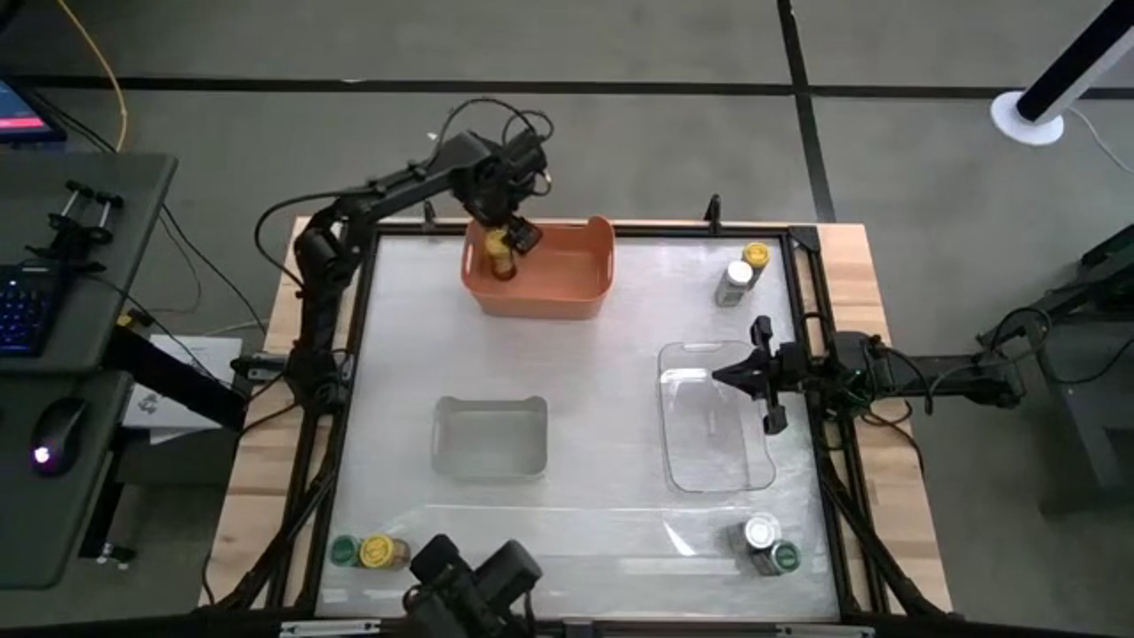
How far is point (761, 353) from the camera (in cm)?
87.1
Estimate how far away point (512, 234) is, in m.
0.962
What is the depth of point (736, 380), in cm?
86.5
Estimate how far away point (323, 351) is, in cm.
89.0
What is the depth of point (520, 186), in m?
0.957
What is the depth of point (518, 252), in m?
0.961
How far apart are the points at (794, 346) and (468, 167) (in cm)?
52.7
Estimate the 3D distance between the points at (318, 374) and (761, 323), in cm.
70.7
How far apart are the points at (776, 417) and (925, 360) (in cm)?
26.3
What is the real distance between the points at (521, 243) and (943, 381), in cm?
70.0
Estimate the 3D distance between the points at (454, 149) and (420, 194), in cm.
8.3
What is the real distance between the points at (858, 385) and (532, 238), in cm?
56.8
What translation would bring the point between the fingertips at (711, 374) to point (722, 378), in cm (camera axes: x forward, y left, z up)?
-1.0, -1.4, -0.5
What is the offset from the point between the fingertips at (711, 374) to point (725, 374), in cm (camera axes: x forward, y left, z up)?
-0.9, -2.0, 0.1
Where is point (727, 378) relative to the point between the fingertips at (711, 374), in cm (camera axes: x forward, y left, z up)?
-1.2, -2.1, -0.4
